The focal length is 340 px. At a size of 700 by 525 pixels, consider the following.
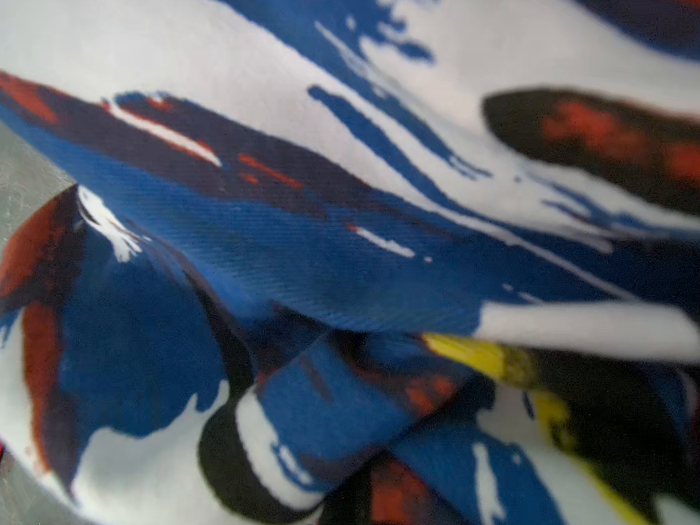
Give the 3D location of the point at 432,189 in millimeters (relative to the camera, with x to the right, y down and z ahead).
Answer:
(15, -12, 60)

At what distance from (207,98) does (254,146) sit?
0.012m

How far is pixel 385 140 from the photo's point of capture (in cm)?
5.9

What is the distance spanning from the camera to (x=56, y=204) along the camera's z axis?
115 mm

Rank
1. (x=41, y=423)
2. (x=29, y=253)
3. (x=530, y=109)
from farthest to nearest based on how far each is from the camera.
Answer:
(x=29, y=253)
(x=41, y=423)
(x=530, y=109)

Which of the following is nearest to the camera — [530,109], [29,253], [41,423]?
[530,109]

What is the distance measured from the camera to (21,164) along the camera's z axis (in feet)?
0.905

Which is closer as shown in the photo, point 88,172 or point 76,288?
point 88,172

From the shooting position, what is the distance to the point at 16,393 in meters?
0.082

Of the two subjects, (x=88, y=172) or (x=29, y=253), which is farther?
(x=29, y=253)

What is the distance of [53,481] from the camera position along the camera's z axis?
0.250 ft

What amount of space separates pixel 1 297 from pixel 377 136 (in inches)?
4.15

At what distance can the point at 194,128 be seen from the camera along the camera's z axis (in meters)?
0.065

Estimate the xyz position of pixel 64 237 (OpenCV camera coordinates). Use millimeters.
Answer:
(-85, -7, 108)

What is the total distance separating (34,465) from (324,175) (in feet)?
0.275

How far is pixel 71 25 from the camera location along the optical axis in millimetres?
66

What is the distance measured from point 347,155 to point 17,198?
0.340m

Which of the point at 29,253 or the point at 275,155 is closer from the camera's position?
the point at 275,155

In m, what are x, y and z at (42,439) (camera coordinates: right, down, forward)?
(-0.065, 0.035, 0.078)

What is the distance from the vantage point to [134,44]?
0.208 feet

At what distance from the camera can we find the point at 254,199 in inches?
2.60

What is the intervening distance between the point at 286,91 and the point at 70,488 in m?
0.086
